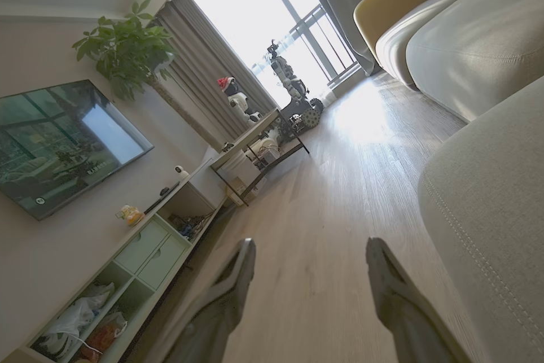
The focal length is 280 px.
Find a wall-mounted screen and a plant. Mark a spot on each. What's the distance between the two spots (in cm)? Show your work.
Wall-mounted screen: pixel (44, 139), depth ~ 183.4 cm
Plant: pixel (122, 49), depth ~ 254.2 cm
Difference in the image plane ~ 98.7 cm
Depth difference = 254.2 - 183.4 = 70.8 cm
Distance = sqrt(difference in the image plane**2 + depth difference**2) = sqrt(98.7**2 + 70.8**2) = 121.5 cm
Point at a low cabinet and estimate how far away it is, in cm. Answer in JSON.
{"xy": [134, 263], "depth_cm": 158.6}
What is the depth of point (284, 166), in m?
2.609
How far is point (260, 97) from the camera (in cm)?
357.0
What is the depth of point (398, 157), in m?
1.282
